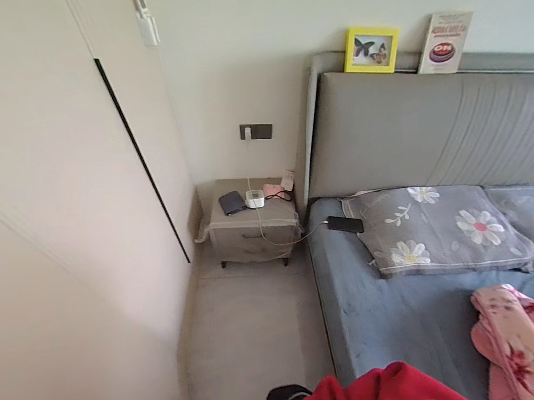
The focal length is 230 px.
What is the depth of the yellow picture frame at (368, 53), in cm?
89.6
